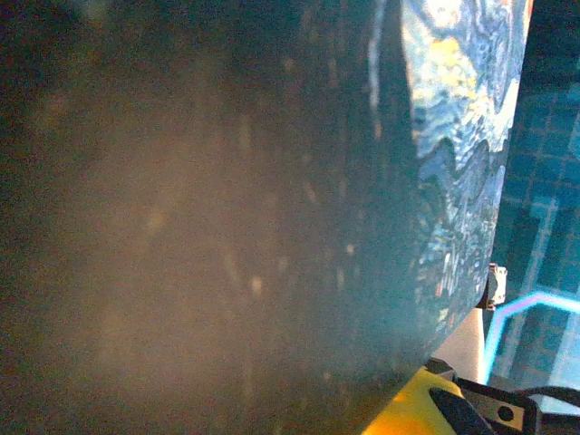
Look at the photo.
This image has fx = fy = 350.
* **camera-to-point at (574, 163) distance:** 52.3 cm
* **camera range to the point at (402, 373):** 6.6 cm
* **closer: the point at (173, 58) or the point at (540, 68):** the point at (173, 58)
